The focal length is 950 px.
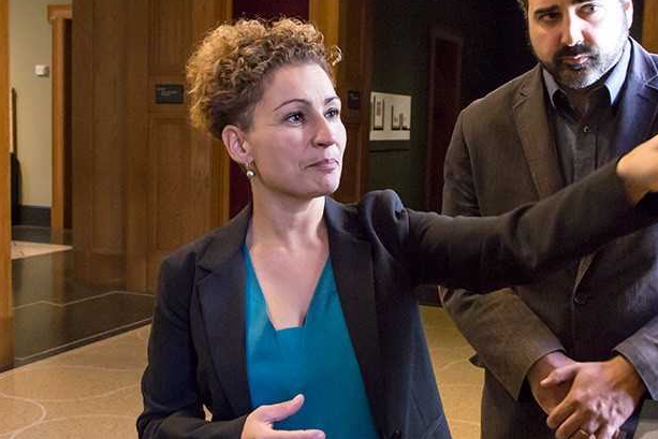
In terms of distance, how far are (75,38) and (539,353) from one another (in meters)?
6.34

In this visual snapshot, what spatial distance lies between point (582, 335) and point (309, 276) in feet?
1.82

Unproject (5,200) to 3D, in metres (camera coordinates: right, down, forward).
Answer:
(-1.69, -0.10, 4.88)

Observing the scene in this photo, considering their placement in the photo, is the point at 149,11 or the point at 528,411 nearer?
the point at 528,411

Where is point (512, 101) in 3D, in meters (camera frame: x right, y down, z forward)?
(0.36, -0.23, 1.91)

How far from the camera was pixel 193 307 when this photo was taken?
57.1 inches

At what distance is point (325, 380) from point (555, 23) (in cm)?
83

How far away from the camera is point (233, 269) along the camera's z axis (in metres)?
1.45

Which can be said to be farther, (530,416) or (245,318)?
(530,416)

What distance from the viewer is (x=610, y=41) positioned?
1760 mm

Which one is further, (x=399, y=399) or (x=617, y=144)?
(x=617, y=144)

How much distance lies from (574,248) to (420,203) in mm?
8923

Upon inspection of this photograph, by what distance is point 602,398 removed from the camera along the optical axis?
5.25 feet

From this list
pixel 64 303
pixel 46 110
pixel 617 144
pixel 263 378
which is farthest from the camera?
pixel 46 110

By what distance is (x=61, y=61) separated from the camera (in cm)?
1068

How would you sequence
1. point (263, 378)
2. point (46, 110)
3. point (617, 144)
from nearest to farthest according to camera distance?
1. point (263, 378)
2. point (617, 144)
3. point (46, 110)

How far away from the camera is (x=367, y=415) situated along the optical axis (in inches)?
57.1

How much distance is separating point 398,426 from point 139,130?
5.93 m

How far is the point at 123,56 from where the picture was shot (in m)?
7.14

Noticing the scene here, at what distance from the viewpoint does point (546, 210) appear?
134 cm

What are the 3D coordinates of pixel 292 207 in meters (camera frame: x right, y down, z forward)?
(-0.06, -0.02, 1.50)

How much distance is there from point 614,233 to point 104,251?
659 centimetres

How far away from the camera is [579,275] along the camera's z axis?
5.73 feet
